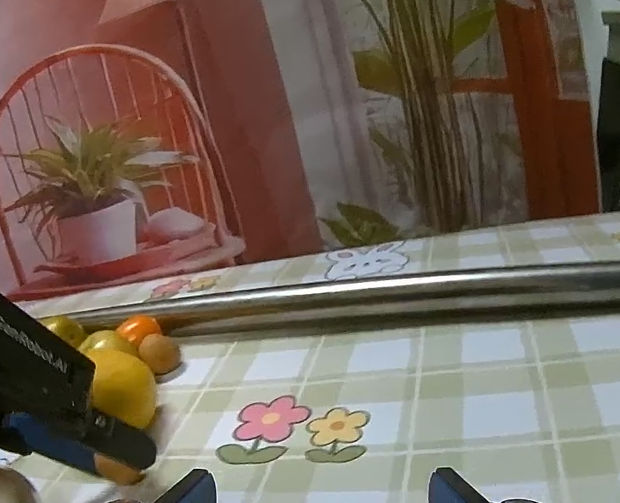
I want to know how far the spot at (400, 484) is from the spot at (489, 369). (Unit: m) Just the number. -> 0.090
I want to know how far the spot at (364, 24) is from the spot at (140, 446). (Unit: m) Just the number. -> 0.555
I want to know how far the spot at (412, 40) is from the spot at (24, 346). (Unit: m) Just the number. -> 0.576
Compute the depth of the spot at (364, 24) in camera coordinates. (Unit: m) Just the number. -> 0.607
